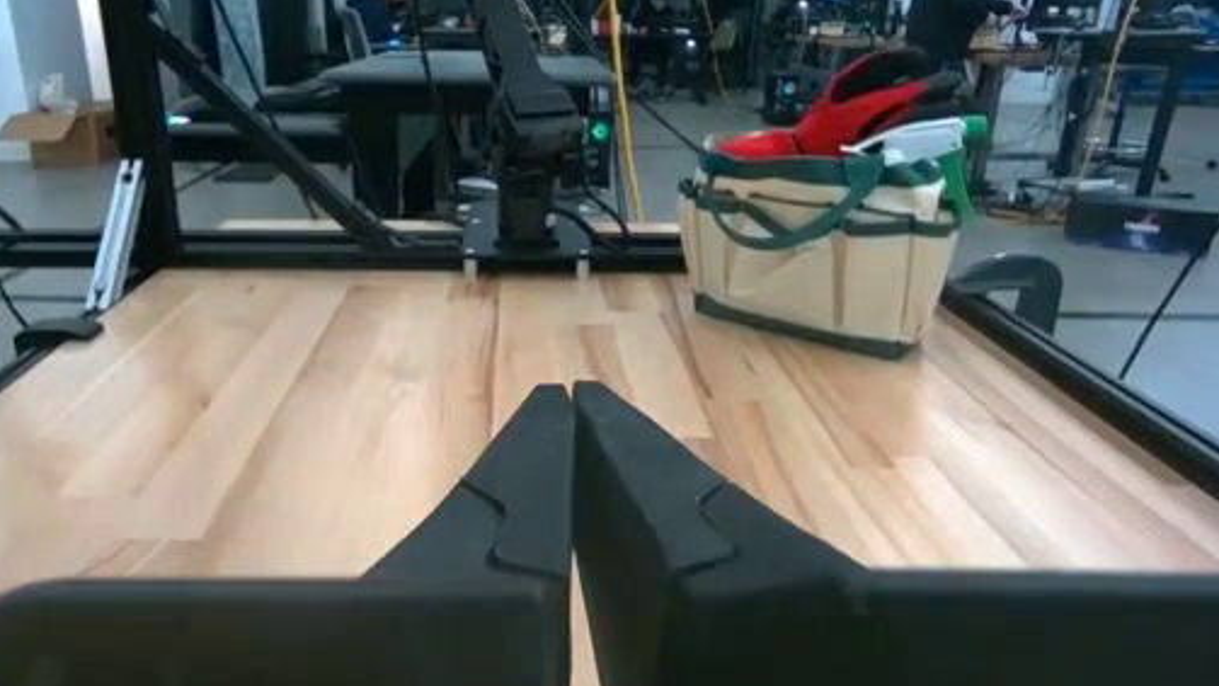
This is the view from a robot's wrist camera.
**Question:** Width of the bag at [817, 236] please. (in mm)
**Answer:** roughly 136mm

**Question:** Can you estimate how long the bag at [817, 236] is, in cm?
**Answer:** close to 19.5cm

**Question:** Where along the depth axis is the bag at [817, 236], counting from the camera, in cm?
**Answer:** Looks like 55.9cm.

